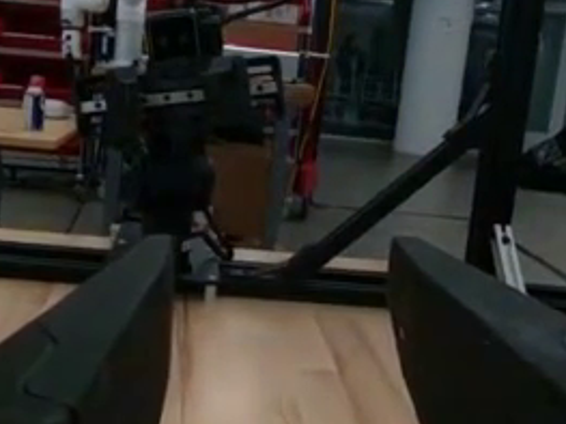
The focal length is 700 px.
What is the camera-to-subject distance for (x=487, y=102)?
77.4cm

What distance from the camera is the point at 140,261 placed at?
93mm

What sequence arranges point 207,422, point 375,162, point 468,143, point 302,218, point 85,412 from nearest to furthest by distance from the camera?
point 85,412, point 207,422, point 468,143, point 302,218, point 375,162

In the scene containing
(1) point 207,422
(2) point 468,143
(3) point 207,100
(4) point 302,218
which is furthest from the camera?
(4) point 302,218

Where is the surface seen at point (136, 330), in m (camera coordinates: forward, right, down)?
(0.077, -0.016, 0.013)

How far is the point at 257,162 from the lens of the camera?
2.800 meters

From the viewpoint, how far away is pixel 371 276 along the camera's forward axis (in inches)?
33.43

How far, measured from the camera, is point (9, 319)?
0.657m

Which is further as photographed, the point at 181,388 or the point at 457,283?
the point at 181,388

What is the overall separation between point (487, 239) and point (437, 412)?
746 mm

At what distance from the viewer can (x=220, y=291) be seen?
2.604 ft

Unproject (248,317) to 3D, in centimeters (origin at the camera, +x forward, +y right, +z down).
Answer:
(74.2, -3.8, 11.0)

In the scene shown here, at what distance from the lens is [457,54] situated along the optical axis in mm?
5004

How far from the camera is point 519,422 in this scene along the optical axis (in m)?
0.074

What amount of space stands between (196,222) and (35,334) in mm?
715

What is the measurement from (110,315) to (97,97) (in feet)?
1.809

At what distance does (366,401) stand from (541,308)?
0.535 meters

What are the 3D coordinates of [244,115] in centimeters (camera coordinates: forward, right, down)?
(58.8, -3.4, -8.3)

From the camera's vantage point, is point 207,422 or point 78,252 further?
point 78,252

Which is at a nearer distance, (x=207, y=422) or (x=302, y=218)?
(x=207, y=422)

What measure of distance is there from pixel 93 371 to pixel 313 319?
70.4 centimetres

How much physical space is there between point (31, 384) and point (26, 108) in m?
2.374

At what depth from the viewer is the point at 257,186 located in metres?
2.820
